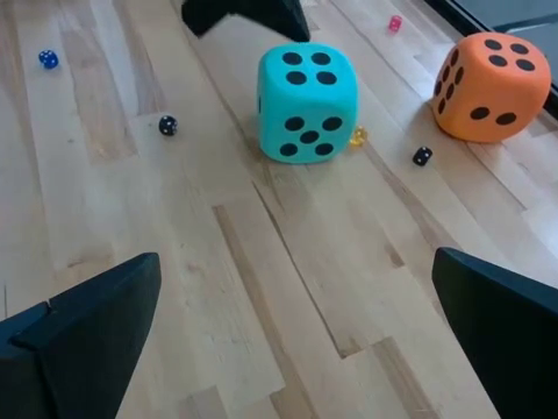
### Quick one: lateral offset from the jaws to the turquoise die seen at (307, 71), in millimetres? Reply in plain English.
The side-to-side move that centers the gripper on the turquoise die seen at (307, 71) is 20 mm right.

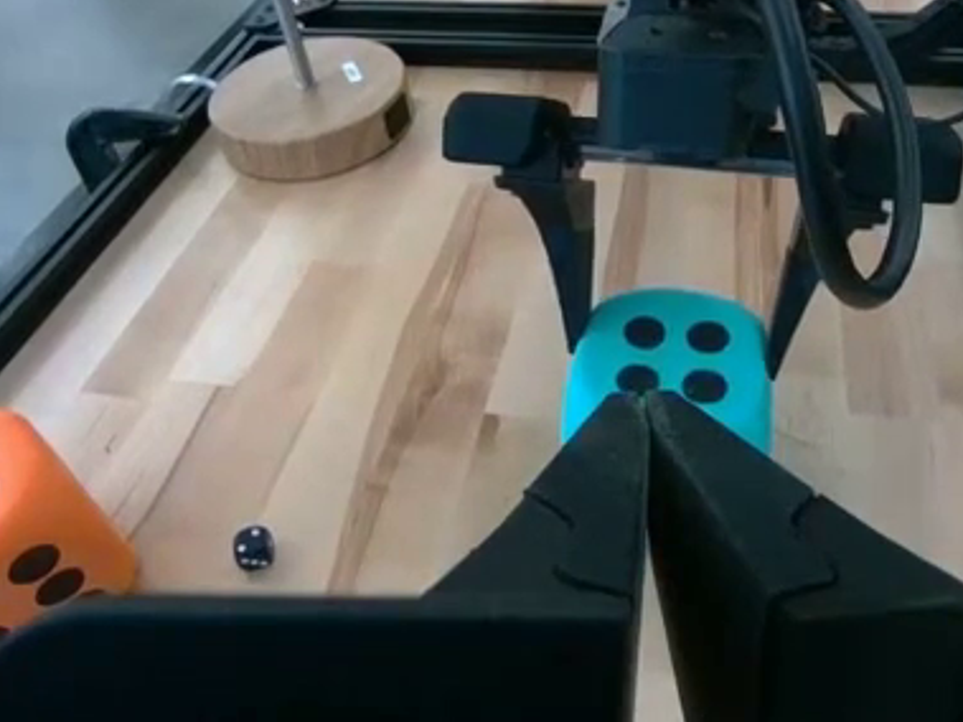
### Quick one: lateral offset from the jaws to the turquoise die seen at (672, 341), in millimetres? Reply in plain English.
The side-to-side move that centers the gripper on the turquoise die seen at (672, 341) is 30 mm right.

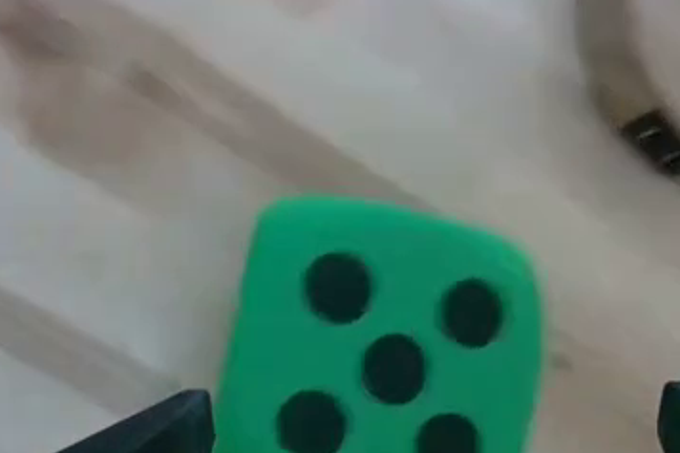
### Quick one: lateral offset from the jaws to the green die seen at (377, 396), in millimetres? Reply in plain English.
The side-to-side move that centers the gripper on the green die seen at (377, 396) is 14 mm left.

